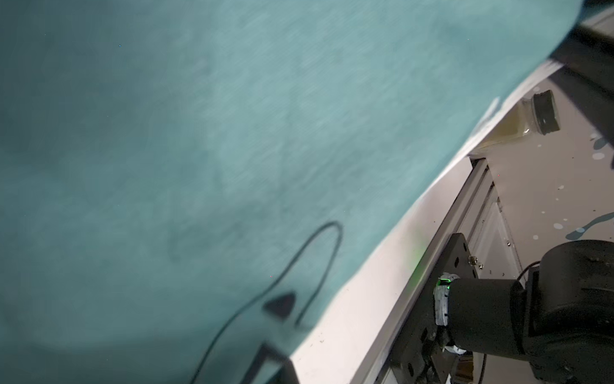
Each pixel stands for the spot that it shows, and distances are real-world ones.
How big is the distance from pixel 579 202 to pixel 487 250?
16.8 cm

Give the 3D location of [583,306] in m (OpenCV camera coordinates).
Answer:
(0.182, 0.073, 0.209)

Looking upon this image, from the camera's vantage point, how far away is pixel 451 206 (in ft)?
1.328

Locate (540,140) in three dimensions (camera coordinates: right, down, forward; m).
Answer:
(0.345, -0.070, 0.476)

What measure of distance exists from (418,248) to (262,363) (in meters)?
0.255

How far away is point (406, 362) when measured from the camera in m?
0.231

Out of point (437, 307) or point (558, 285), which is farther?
point (437, 307)

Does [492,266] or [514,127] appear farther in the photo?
[492,266]

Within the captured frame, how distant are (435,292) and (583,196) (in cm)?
35.0

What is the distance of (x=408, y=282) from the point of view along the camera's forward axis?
27.8 cm

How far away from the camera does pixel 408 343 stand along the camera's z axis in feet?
0.781

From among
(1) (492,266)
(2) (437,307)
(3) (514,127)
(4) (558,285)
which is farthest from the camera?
(1) (492,266)

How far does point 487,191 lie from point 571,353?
0.331 m

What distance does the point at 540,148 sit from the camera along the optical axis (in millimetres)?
480

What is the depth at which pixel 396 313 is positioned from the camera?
0.826 feet

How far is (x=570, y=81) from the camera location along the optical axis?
0.091 metres

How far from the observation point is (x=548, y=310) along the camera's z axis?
0.222 meters

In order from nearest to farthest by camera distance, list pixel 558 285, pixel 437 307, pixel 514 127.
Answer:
pixel 558 285 → pixel 437 307 → pixel 514 127

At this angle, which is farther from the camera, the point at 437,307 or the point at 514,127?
the point at 514,127

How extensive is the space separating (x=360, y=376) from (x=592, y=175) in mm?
466

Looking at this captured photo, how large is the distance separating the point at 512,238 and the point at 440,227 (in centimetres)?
28.1

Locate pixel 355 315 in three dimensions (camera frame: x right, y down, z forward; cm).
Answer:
(3.5, 8.7, 21.3)

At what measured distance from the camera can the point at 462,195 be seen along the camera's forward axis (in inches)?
16.79
